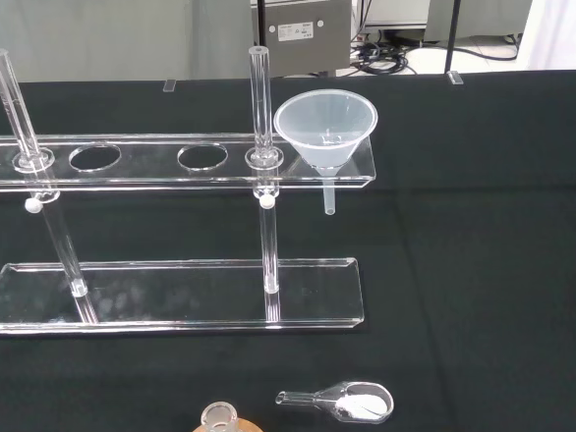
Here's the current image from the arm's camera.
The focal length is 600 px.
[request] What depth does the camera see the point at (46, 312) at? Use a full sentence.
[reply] The distance from the camera to the point at (46, 312) is 65 cm.
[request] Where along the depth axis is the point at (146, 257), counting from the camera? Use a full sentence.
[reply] The point at (146, 257) has a depth from the camera of 71 cm.
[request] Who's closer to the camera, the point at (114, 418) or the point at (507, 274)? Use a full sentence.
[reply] From the camera's viewpoint, the closer of the point at (114, 418) and the point at (507, 274) is the point at (114, 418).
